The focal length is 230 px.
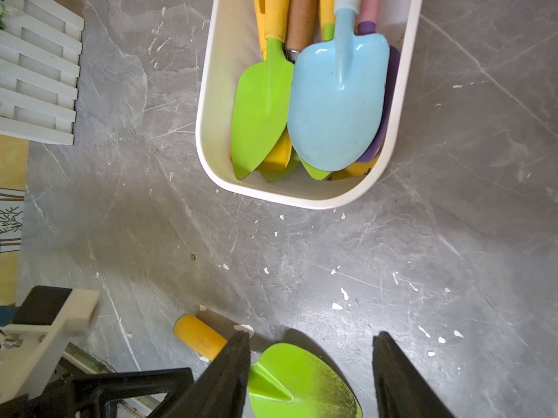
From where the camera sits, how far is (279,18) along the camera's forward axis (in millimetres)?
193

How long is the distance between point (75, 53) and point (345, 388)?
1.986 ft

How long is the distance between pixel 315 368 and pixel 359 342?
0.152ft

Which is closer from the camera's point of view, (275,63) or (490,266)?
(490,266)

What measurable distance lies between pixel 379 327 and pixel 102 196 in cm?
43.2

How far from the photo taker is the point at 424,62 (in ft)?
0.599

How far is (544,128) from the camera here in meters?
0.144

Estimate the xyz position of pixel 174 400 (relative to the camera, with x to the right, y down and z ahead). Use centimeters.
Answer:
(-8.1, 14.1, 19.6)

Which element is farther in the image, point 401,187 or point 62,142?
point 62,142

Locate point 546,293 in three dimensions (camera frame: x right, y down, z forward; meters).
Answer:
(0.184, 0.054, 0.141)

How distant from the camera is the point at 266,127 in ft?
0.677

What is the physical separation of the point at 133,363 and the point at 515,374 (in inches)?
17.12

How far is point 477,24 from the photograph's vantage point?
0.541 ft

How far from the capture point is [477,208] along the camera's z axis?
16.2 cm

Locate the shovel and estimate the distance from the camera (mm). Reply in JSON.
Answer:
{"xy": [298, 383], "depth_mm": 211}

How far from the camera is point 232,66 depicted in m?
0.224

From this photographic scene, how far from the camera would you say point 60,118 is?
43.3cm

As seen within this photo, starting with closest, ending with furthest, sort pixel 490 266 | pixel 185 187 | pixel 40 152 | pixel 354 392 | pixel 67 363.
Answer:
pixel 490 266
pixel 354 392
pixel 185 187
pixel 67 363
pixel 40 152

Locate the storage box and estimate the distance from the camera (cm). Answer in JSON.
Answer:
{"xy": [291, 197], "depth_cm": 16.5}
